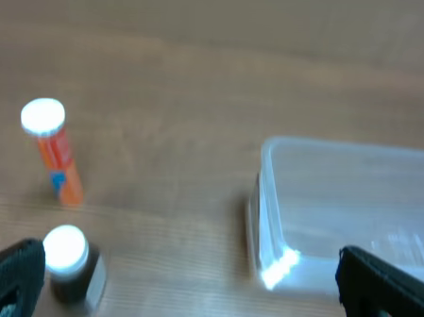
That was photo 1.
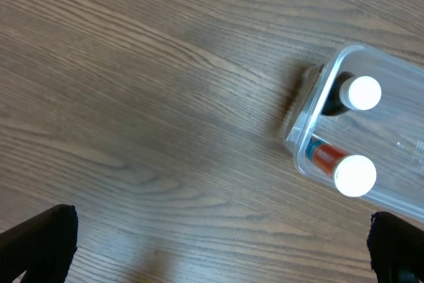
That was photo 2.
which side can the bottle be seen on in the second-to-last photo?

left

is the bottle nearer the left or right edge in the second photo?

right

